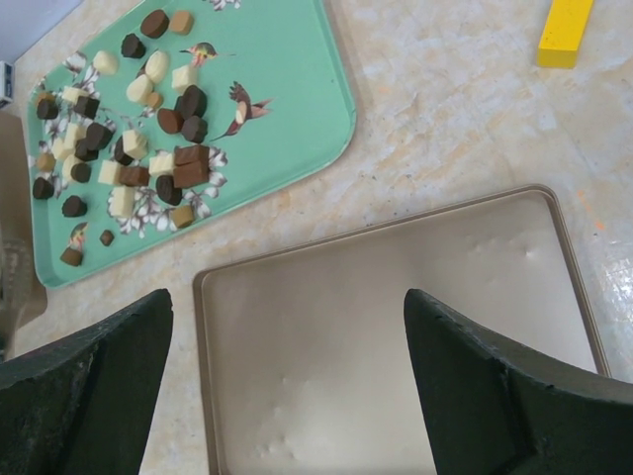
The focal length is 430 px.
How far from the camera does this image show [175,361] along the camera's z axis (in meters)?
0.430

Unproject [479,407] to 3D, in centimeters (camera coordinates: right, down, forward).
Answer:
(3.4, 3.6, 9.1)

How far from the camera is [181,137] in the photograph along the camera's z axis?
464 millimetres

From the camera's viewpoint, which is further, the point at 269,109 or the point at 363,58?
the point at 269,109

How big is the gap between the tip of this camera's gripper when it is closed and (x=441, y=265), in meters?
0.213

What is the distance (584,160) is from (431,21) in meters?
0.171

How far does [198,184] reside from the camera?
44.3 cm

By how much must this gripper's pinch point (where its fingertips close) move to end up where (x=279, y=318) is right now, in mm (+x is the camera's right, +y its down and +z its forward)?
(-24, 51, 237)

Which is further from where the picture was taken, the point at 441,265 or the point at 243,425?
the point at 243,425

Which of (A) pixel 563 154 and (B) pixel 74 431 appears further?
(A) pixel 563 154

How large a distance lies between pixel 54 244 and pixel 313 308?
377 mm

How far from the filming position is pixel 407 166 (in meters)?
0.357

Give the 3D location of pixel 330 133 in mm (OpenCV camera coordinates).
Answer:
(12, -95, 390)

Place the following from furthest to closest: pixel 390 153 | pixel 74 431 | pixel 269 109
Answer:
pixel 269 109, pixel 390 153, pixel 74 431

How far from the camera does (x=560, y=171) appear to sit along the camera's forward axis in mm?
309

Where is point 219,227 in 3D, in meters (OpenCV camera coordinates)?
(-0.100, -0.011, 0.432)

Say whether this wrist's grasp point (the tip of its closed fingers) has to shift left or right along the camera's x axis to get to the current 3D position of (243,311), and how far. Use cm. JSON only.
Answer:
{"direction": "left", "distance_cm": 5.9}

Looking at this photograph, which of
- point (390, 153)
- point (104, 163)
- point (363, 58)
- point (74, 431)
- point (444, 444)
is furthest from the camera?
point (104, 163)

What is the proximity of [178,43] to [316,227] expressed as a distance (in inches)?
11.45

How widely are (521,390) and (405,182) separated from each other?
0.293m

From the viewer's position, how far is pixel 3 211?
0.533 meters

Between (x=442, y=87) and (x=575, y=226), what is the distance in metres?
0.148

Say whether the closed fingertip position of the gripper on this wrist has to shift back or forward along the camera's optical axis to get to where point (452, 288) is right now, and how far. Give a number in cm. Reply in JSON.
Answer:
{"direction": "forward", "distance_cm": 17.9}

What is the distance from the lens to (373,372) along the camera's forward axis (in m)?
0.342

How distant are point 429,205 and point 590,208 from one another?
109mm

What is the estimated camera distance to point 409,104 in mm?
365

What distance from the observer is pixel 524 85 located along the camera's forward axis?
12.94 inches
